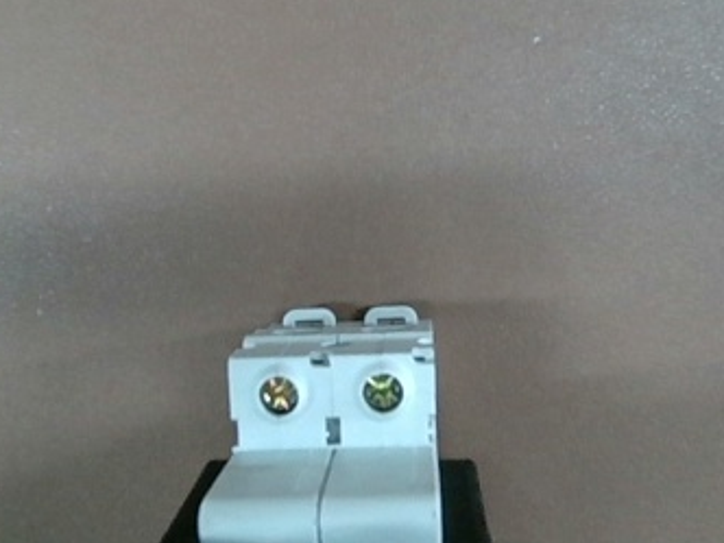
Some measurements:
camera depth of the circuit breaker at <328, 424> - 14.6 cm
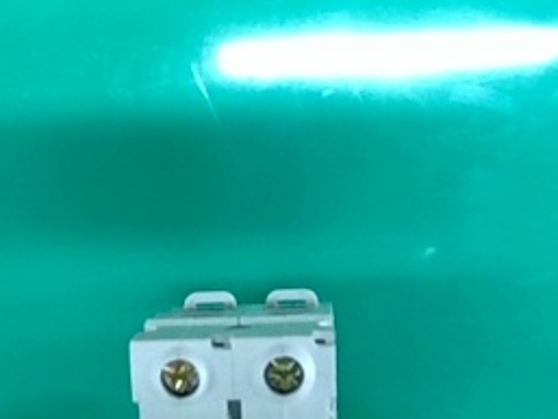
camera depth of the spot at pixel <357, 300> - 20.4 cm
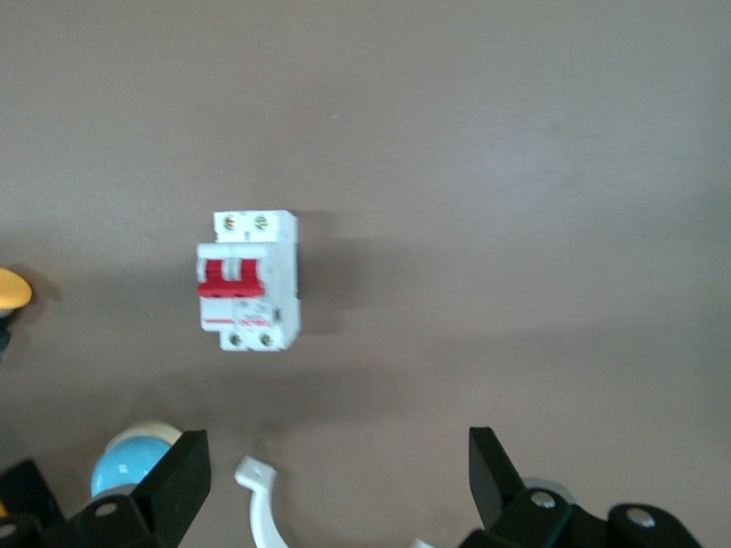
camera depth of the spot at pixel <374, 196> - 27.4 cm
